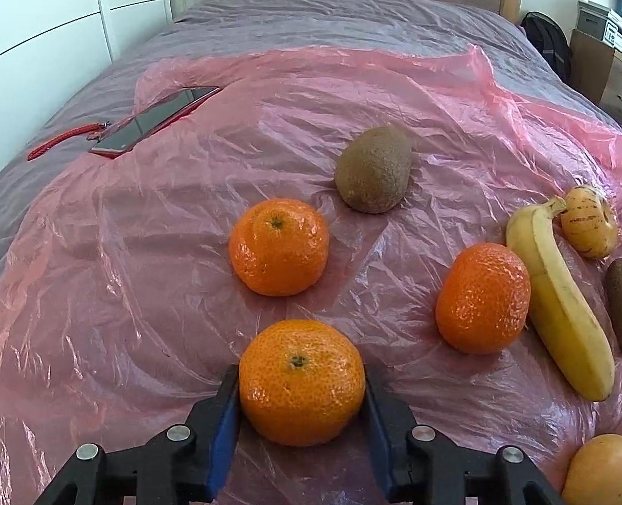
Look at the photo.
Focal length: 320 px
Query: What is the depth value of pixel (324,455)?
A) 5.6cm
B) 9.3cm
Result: B
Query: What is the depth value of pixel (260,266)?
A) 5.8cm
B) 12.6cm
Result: B
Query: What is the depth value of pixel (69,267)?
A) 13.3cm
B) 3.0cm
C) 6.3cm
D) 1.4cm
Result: A
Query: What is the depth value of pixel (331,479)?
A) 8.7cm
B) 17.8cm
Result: A
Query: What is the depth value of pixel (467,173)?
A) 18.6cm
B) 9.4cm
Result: A
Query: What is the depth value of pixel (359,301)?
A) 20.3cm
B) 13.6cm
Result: B
